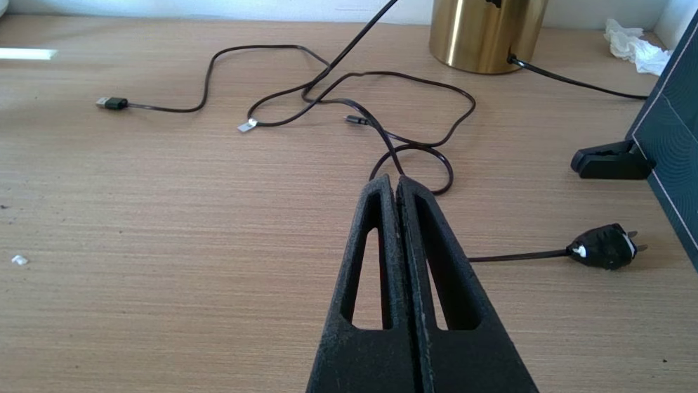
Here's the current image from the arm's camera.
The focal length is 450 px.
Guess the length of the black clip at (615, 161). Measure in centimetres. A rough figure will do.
7 centimetres end to end.
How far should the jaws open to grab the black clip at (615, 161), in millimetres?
Something like 32 millimetres.
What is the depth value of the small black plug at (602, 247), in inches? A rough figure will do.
13 inches or so.
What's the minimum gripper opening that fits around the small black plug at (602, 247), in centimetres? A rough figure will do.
Approximately 5 centimetres.
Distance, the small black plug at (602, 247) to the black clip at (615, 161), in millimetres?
Looks like 106 millimetres.
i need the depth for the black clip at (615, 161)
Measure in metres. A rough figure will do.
It's about 0.40 metres away.
